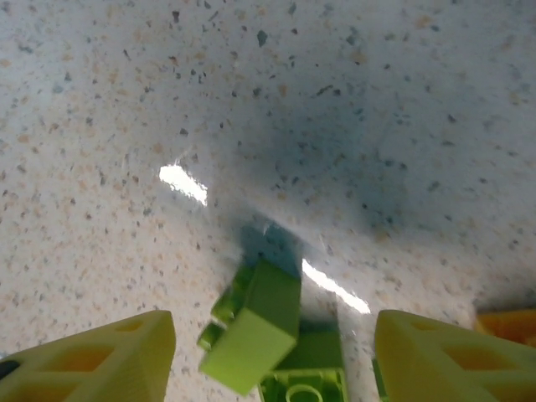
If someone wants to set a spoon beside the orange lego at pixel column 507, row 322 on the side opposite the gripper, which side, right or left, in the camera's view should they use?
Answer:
Right
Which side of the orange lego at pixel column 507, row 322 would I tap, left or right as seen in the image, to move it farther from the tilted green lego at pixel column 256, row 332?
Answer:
Left
